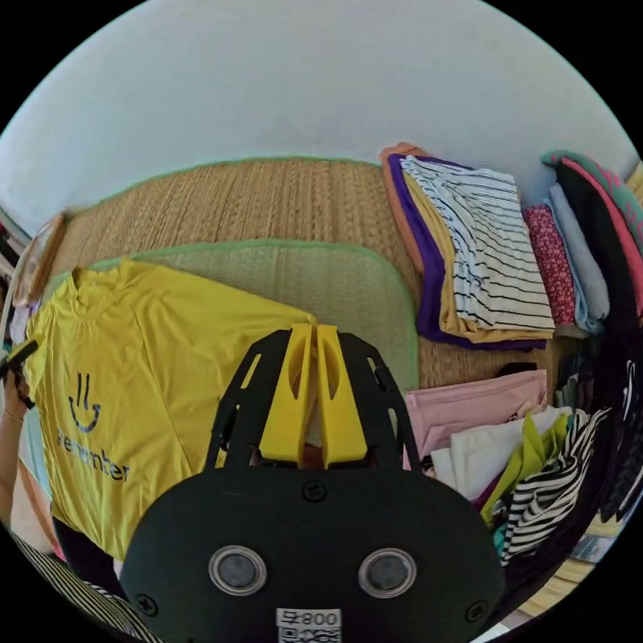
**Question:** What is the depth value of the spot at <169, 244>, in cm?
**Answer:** 35.7 centimetres.

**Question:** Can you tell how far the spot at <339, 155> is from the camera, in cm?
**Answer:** Approximately 44.8 centimetres.

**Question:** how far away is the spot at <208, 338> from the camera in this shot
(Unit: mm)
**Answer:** It's roughly 304 millimetres from the lens.

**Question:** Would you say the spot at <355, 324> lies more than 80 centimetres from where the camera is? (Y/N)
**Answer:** N.

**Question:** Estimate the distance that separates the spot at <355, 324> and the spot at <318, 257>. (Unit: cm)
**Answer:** Roughly 13.5 centimetres.

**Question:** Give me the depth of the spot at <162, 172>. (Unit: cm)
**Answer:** Around 41.3 centimetres.

